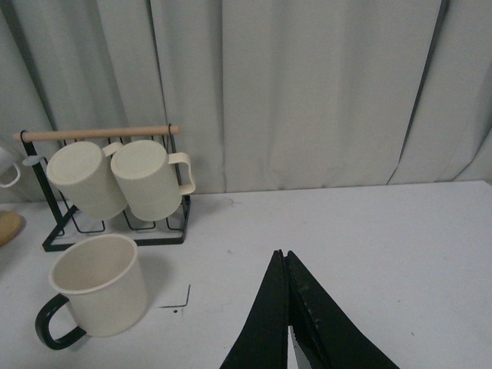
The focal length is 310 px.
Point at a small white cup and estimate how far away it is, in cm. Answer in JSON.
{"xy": [142, 169], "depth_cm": 39.6}
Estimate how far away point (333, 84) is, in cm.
49.4
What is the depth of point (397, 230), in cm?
51.5
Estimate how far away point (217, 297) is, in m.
0.40
